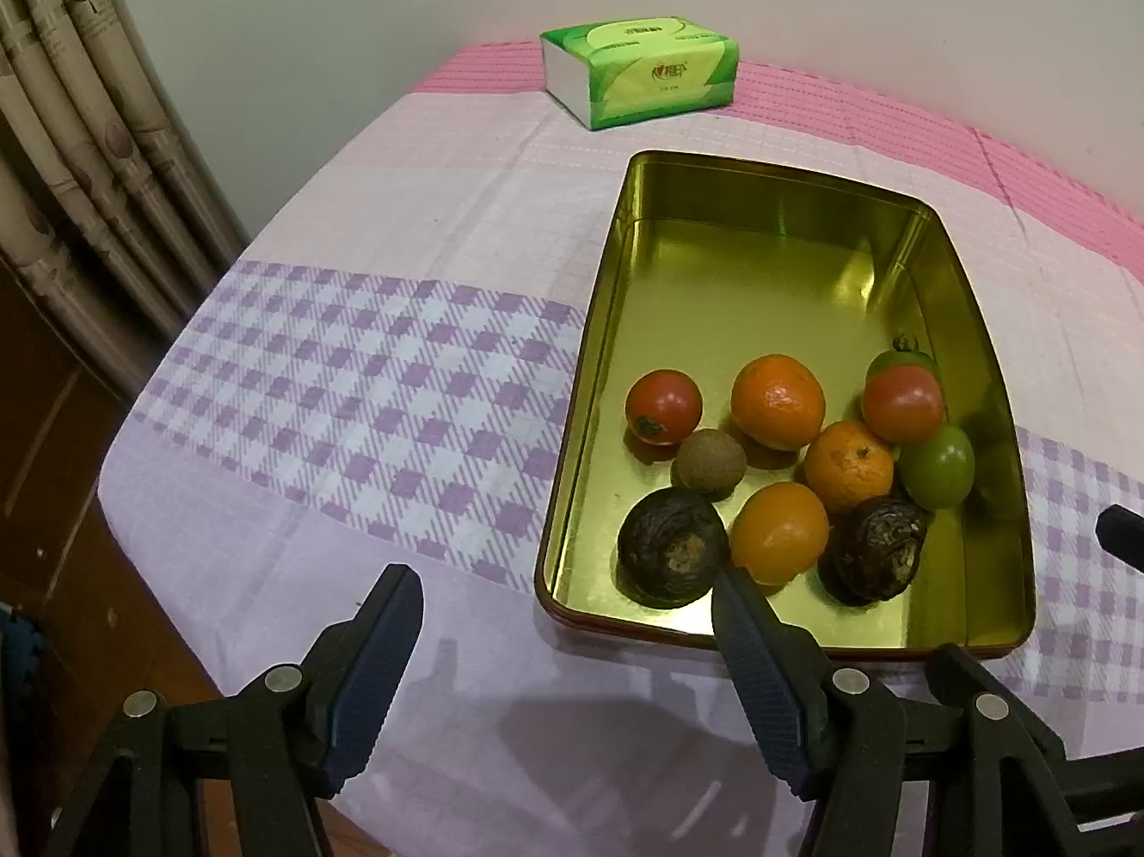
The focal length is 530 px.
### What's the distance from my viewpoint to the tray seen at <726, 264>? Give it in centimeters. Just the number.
26.4

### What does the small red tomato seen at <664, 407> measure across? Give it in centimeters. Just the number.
2.9

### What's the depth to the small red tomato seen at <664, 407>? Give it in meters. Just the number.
0.196

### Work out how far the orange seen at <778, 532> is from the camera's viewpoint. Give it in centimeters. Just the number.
16.6

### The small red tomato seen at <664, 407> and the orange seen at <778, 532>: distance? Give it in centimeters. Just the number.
6.3

